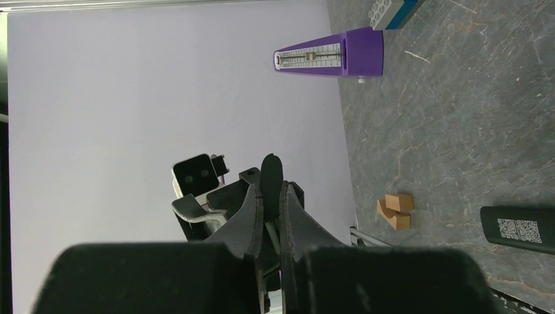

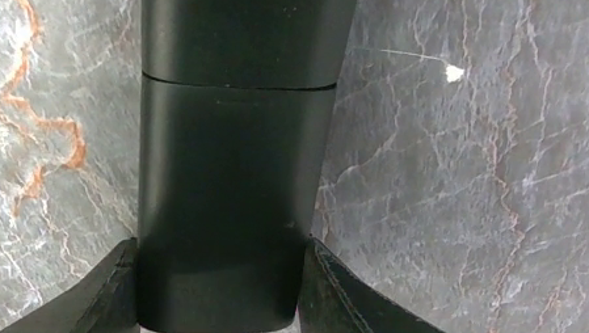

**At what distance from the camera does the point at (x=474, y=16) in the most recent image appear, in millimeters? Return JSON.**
{"result_mm": 123}

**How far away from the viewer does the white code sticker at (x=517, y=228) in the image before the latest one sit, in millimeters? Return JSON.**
{"result_mm": 266}

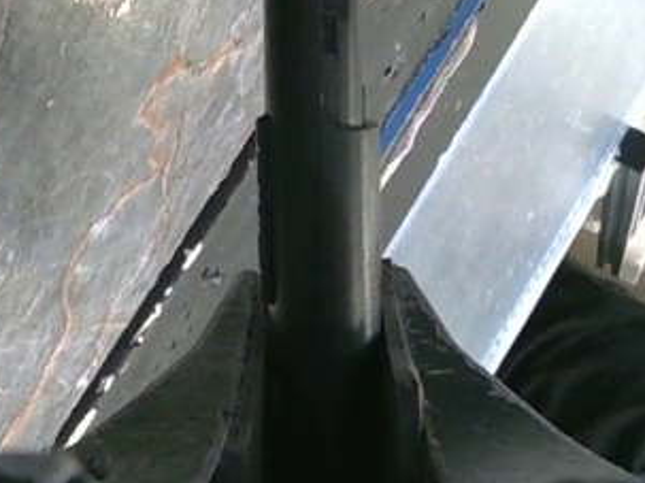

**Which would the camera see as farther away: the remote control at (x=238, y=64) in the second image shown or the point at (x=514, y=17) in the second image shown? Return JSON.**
{"result": "point at (x=514, y=17) in the second image shown"}

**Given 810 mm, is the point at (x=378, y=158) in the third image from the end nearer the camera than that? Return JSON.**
{"result": true}

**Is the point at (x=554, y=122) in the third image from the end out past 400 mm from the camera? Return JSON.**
{"result": false}

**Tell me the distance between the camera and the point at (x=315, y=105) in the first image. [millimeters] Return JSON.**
{"result_mm": 830}

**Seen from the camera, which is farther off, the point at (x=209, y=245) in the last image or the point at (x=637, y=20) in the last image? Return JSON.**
{"result": "point at (x=637, y=20) in the last image"}

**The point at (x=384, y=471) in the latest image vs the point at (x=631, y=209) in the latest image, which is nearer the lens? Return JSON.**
{"result": "point at (x=384, y=471) in the latest image"}

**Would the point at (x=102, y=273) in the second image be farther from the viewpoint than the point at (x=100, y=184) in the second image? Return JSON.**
{"result": false}

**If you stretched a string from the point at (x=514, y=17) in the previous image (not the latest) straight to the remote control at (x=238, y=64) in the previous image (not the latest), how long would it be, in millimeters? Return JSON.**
{"result_mm": 61}

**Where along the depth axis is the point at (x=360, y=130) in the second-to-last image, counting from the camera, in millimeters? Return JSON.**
{"result_mm": 136}

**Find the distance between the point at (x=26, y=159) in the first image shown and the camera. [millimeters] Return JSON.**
{"result_mm": 768}

